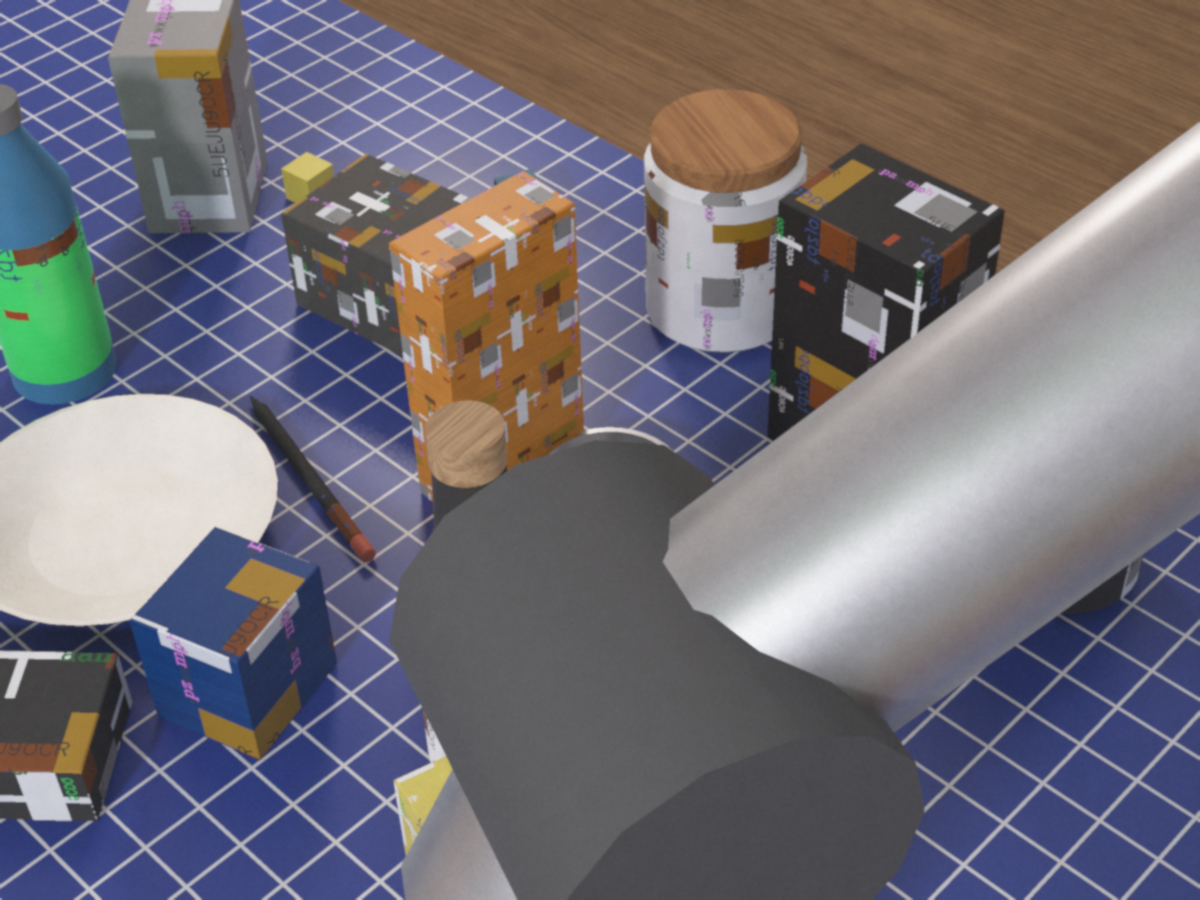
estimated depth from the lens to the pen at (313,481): 101.4 cm
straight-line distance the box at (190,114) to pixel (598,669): 77.1 cm
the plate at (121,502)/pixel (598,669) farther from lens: The plate at (121,502)
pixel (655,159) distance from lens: 103.5 cm
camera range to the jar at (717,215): 102.3 cm
